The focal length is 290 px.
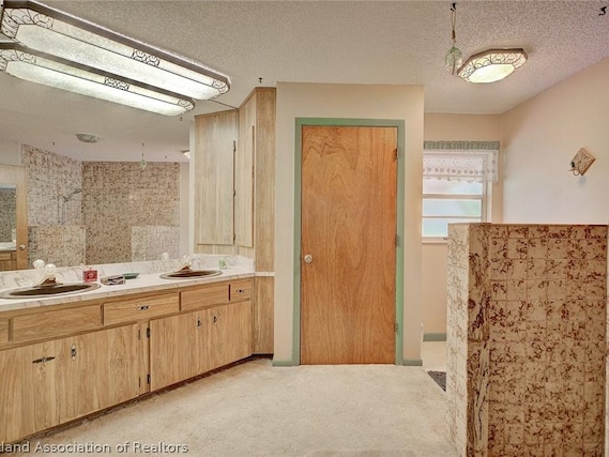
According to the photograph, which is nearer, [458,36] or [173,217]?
[458,36]

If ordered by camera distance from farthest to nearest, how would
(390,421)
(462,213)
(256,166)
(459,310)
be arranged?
(462,213), (256,166), (390,421), (459,310)

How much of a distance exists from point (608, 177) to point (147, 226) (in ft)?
12.1

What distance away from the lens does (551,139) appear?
2.70 meters

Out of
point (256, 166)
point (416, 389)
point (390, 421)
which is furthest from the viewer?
point (256, 166)

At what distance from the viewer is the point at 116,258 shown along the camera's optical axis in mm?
2332

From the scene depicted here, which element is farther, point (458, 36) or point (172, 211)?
point (172, 211)

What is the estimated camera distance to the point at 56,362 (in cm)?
172

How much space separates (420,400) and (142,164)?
2873 mm

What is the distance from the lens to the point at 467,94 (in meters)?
2.82

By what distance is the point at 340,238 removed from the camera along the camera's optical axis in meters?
2.62

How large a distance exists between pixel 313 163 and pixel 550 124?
2.25 meters

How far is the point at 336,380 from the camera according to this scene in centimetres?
236

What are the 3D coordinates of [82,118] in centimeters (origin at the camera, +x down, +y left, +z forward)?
(-87, 176, 228)

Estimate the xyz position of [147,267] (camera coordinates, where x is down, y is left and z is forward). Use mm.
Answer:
(337, 1373, 2505)

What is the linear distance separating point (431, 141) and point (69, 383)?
12.4 feet

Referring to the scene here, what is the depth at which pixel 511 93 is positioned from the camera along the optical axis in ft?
9.18

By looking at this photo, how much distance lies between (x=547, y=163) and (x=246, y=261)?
119 inches

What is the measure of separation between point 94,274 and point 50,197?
63 cm

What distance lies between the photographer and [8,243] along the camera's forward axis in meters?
1.93

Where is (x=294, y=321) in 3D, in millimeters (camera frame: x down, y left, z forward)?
(841, 89, 2603)

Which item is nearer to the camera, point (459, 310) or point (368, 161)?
point (459, 310)

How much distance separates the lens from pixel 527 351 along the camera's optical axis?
153cm
